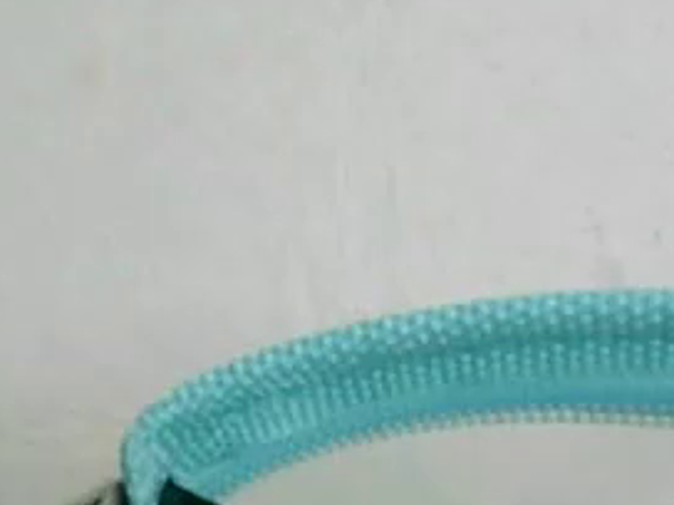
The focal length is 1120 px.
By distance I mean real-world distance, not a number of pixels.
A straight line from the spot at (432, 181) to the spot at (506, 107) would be three centimetres long.
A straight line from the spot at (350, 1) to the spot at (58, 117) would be ten centimetres long.
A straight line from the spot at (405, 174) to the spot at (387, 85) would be three centimetres long.
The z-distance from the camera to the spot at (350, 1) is thirty-six centimetres.
